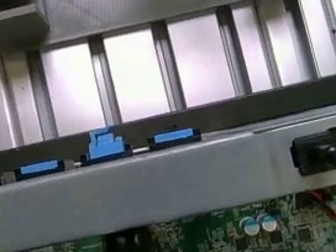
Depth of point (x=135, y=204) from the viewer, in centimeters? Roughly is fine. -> 12 cm
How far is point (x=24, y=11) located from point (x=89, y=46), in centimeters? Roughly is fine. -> 5 cm
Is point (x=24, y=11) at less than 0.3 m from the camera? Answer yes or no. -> Yes
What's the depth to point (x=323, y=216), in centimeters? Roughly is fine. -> 28 cm
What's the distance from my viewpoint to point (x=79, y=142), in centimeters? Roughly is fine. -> 28 cm
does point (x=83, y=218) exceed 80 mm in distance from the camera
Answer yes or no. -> Yes
